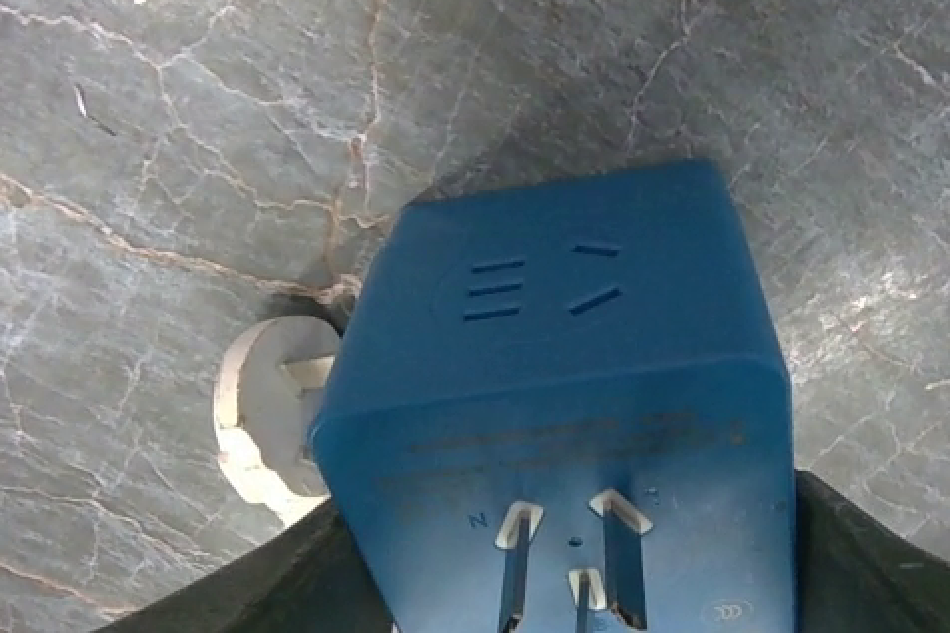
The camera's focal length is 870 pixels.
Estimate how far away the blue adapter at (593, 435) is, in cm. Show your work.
True size ~ 6.0 cm
Opposite edges: (343, 515), (786, 375)
Size in pixels = sqrt((786 - 343)**2 + (515 - 375)**2) = 465 px
Depth = focal length * true size / size in pixels = 870 * 6.0 / 465 = 11.2 cm
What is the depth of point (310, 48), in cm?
13.3
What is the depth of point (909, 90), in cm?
13.9
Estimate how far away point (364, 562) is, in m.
0.12
